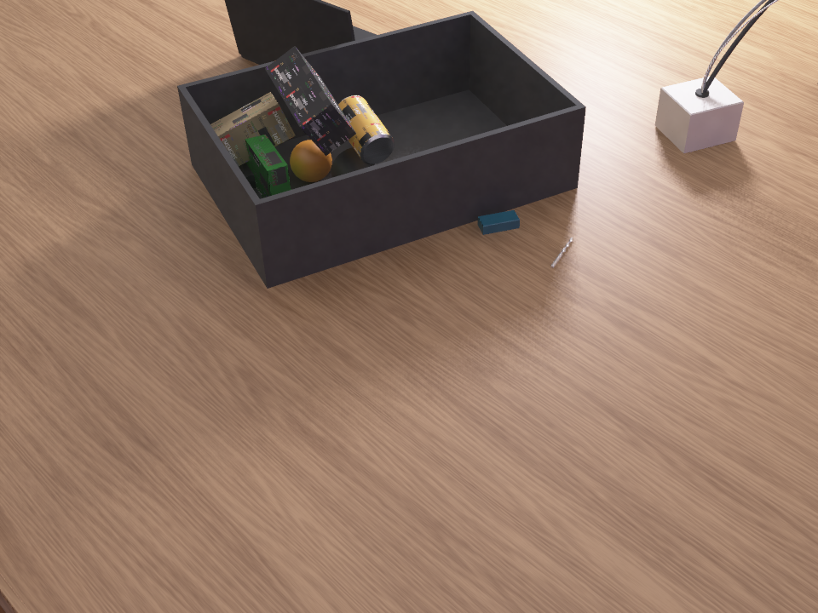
Input: what depth is the can @ (366,131) at
A) 105cm B) 187cm C) 588cm D) 331cm
Output: B)
Input: So how far away from us is the box @ (310,101) in this picture?
A) 345cm B) 182cm
Output: B)
Input: How much is the distance from the box @ (310,101) to the can @ (366,131)?
A) 11cm B) 6cm
Output: A)
